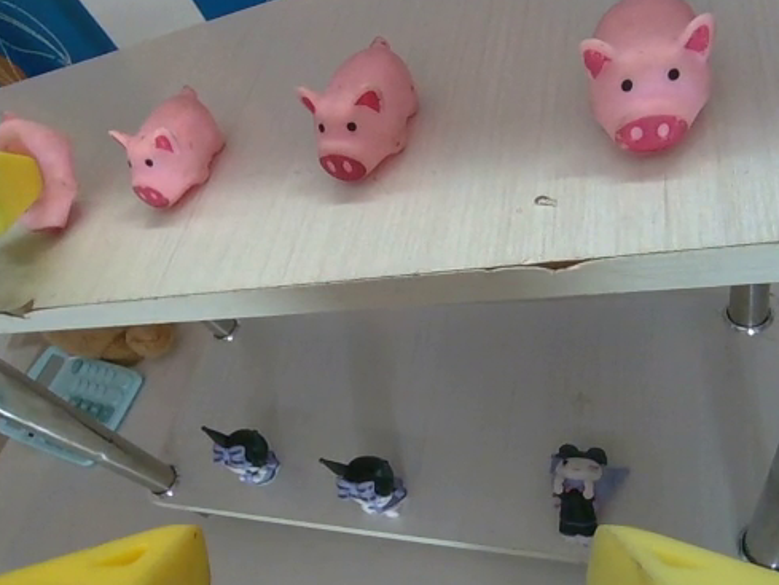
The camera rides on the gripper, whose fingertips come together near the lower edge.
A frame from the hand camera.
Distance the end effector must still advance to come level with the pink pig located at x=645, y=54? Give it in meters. 0.105
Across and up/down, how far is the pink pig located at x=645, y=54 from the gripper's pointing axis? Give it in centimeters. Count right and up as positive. (+6.2, +6.4)
